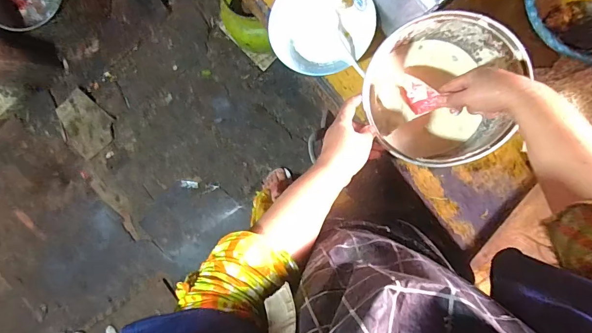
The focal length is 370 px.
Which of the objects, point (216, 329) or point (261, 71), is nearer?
point (216, 329)

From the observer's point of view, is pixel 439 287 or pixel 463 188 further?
pixel 463 188

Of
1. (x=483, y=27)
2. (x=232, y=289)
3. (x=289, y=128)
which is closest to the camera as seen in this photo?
(x=232, y=289)

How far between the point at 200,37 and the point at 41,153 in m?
0.76

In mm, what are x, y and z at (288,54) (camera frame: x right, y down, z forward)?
(-15, -182, 598)

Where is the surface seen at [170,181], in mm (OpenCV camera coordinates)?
(-466, 55, 1307)

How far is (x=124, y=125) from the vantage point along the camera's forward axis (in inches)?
51.34

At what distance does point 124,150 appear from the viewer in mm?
1298

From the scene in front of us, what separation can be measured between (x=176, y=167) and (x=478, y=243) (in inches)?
39.71

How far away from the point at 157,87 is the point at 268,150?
1.554ft

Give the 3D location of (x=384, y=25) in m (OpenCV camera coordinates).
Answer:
(0.136, -0.224, 0.600)

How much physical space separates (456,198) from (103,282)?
48.86 inches

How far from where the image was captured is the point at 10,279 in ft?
4.35

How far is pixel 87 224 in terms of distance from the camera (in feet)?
4.31

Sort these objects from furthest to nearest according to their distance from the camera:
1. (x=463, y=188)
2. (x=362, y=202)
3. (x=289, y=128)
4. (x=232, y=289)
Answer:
(x=289, y=128)
(x=362, y=202)
(x=463, y=188)
(x=232, y=289)

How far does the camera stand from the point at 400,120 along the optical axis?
0.55 meters

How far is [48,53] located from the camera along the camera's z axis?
1.28 metres

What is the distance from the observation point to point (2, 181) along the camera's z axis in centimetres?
128.6

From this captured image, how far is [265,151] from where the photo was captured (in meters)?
1.28

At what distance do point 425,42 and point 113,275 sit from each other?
127.3 centimetres

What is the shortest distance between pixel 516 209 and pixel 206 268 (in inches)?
19.49

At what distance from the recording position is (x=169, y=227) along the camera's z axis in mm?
1302
